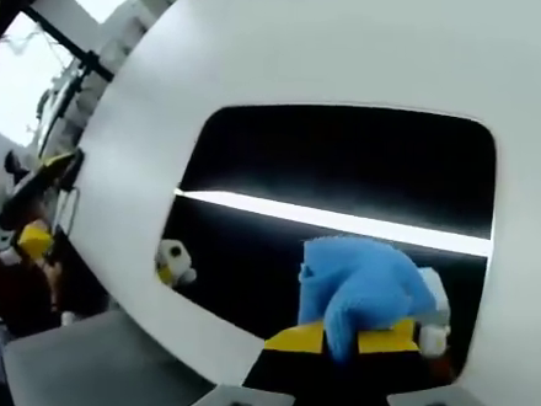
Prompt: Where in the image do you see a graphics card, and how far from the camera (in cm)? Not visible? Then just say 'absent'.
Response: absent

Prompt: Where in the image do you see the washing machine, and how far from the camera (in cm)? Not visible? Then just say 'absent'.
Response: absent

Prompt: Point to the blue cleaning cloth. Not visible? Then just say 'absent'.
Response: (360, 286)

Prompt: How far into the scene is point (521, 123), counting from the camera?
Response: about 10.2 centimeters

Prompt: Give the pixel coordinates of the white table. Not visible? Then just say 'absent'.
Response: (411, 30)

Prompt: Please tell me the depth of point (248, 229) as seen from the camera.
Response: about 17.0 centimeters

